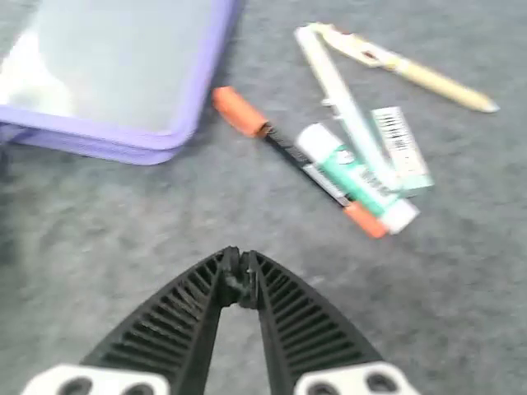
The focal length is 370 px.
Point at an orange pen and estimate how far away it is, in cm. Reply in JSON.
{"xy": [240, 112], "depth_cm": 24.2}
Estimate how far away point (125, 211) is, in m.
0.22
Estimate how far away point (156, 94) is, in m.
0.26
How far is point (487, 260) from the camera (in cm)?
22.1
